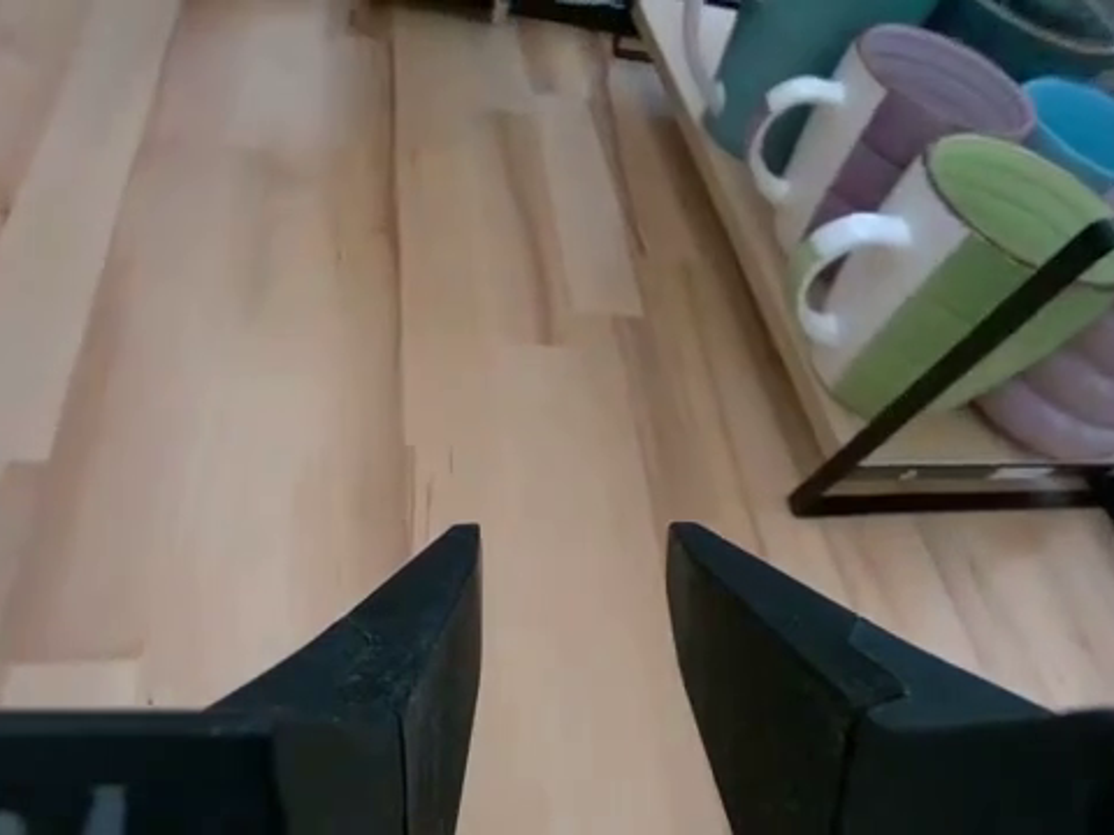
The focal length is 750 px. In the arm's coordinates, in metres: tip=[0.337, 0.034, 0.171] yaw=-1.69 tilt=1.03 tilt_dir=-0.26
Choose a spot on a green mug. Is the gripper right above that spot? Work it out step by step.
Green mug: at (985, 209)
Going straight down, the gripper lands at: (415, 797)
Error right in the image ≈ 0.178 m
Error up in the image ≈ 0.181 m
Image right, in the arm's axes = (cos(yaw), sin(yaw)) = (cos(-1.69), sin(-1.69)) = (-0.119, -0.993)
Image up, in the arm's axes = (-sin(yaw), cos(yaw)) = (0.993, -0.119)
Move = error right * image right + error up * image up = 0.178 * (-0.119, -0.993) + 0.181 * (0.993, -0.119) = (0.159, -0.198) m
New position = tip + move = (0.337, 0.034) + (0.159, -0.198) = (0.496, -0.164) m
Distance to move = sqrt(0.159^2 + (-0.198)^2) = 0.254 m
Lined up (within 0.02 m)? 0.254 >= 0.02, so no
